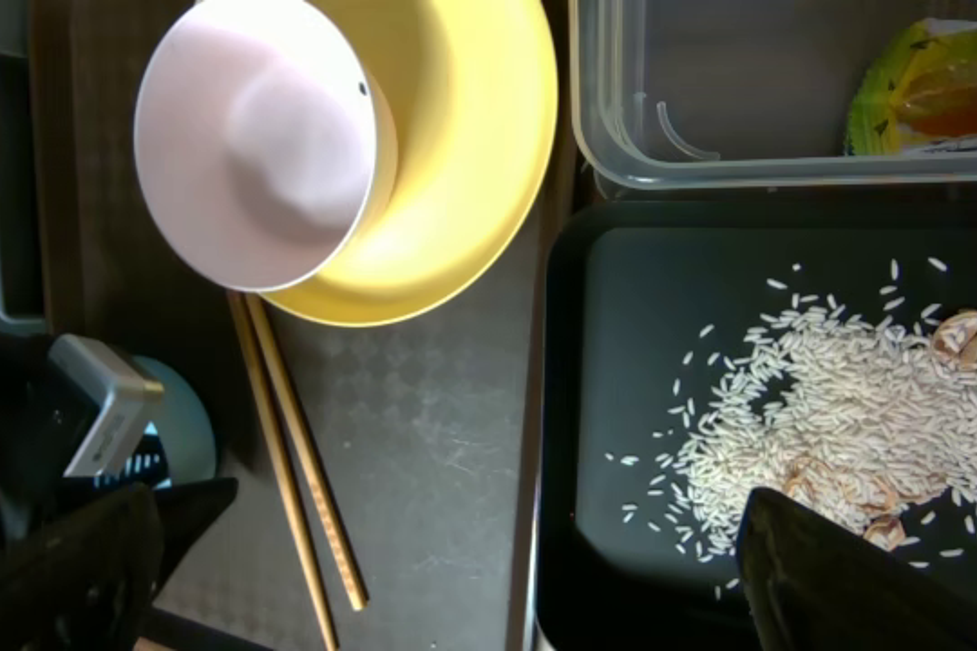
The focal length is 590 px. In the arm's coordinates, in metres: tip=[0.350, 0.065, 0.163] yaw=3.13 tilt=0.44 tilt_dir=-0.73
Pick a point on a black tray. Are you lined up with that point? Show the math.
Black tray: pixel (661, 268)
Where the gripper would land: (573, 351)
Error right in the picture ≈ 0.034 m
Error up in the picture ≈ 0.035 m
Picture right, in the arm's axes = (cos(yaw), sin(yaw)) = (cos(3.13), sin(3.13)) = (-1.000, 0.012)
Picture up, in the arm's axes = (-sin(yaw), cos(yaw)) = (-0.012, -1.000)
Move = error right × picture right + error up × picture up = 0.034 × (-1.000, 0.012) + 0.035 × (-0.012, -1.000) = (-0.034, -0.035) m
Target = tip + move = (0.350, 0.065) + (-0.034, -0.035) = (0.316, 0.030) m
Length of the move = √((-0.034)² + (-0.035)²) = 0.049 m
Lined up (within 0.02 m)? 0.049 ≥ 0.02, so no
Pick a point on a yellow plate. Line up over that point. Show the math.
Yellow plate: pixel (456, 55)
Where the gripper would land: (573, 351)
Error right in the picture ≈ -0.053 m
Error up in the picture ≈ 0.125 m
Picture right, in the arm's axes = (cos(yaw), sin(yaw)) = (cos(3.13), sin(3.13)) = (-1.000, 0.012)
Picture up, in the arm's axes = (-sin(yaw), cos(yaw)) = (-0.012, -1.000)
Move = error right × picture right + error up × picture up = -0.053 × (-1.000, 0.012) + 0.125 × (-0.012, -1.000) = (0.051, -0.126) m
Target = tip + move = (0.350, 0.065) + (0.051, -0.126) = (0.401, -0.061) m
Length of the move = √(0.051² + (-0.126)²) = 0.136 m
Lined up before moving (within 0.02 m)? 0.136 ≥ 0.02, so no
